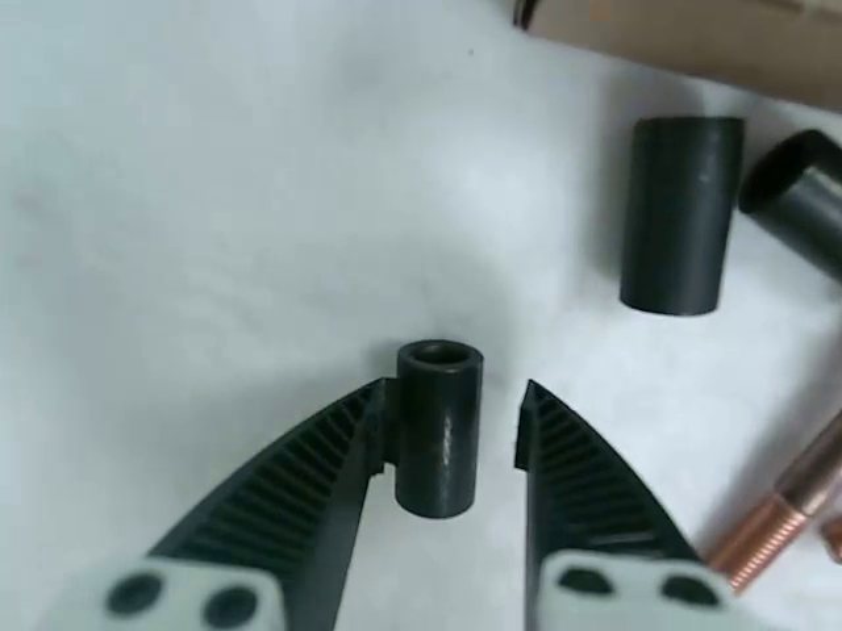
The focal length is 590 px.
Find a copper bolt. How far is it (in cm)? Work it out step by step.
Location: (775, 518)
Edges: (773, 486), (811, 521)
Size in the image = √((811 - 773)² + (521 - 486)²) = 52 px
Actual size ≈ 1.0 cm
Depth = focal length × actual size / size in the image = 590 × 1.0 / 52 = 11.3 cm
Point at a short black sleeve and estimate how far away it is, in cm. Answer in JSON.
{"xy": [440, 429], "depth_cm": 11.6}
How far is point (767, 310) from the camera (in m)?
0.121
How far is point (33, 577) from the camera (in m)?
0.160
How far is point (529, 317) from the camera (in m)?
0.126
